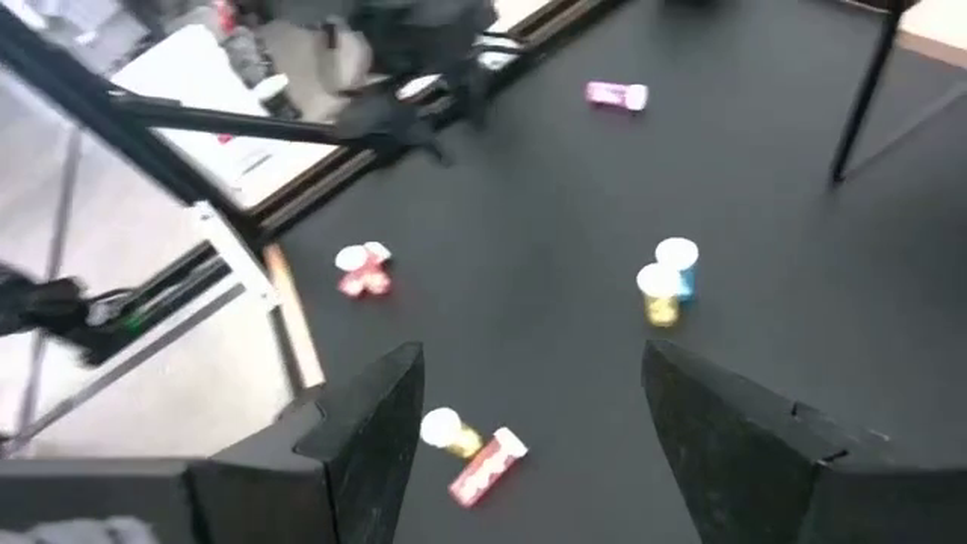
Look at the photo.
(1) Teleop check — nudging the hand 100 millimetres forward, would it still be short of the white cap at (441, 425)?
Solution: Yes
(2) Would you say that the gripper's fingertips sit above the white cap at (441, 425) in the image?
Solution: Yes
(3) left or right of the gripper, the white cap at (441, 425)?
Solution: Left
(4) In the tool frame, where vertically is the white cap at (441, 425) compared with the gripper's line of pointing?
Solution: 178 millimetres down
